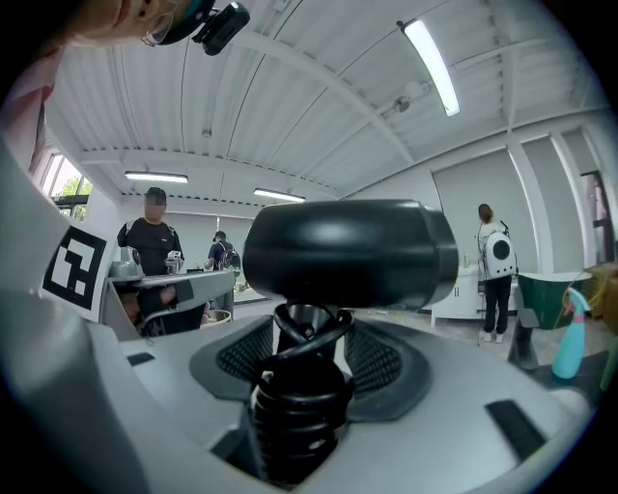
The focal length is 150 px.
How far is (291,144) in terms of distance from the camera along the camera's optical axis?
1917mm

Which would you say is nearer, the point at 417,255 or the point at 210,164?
the point at 417,255

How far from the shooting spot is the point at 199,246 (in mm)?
3475

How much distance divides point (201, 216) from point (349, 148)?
4.002 m

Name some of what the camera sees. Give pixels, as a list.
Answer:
- coiled black cord (301, 406)

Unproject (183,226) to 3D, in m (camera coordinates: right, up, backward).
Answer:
(-3.437, 0.512, -3.263)

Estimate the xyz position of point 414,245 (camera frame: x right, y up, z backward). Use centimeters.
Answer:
(5.3, 0.0, -6.3)

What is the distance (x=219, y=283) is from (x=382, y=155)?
293.7cm

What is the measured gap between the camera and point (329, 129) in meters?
1.670

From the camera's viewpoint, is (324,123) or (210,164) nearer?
(324,123)

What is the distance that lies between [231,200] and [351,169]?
311.5cm

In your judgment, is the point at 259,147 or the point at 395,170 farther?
the point at 395,170

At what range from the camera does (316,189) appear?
10.143 feet

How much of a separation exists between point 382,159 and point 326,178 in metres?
1.199

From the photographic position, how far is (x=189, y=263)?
10.898 feet

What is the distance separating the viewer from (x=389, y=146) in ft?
6.275

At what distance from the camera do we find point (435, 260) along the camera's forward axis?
0.199ft

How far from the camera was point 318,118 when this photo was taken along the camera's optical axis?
147.5 cm
